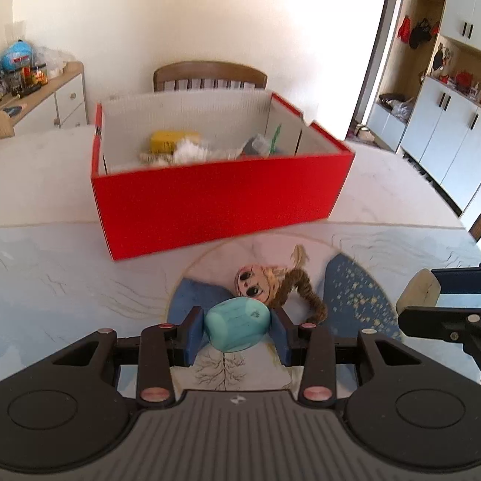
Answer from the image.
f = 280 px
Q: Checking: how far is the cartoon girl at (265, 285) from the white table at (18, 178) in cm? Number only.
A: 44.4
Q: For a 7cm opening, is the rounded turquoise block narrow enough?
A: yes
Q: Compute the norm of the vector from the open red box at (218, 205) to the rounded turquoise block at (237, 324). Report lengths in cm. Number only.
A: 15.7
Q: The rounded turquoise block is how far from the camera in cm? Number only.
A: 13.4
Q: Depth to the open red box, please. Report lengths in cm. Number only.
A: 26.9
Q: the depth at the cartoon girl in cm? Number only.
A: 24.6
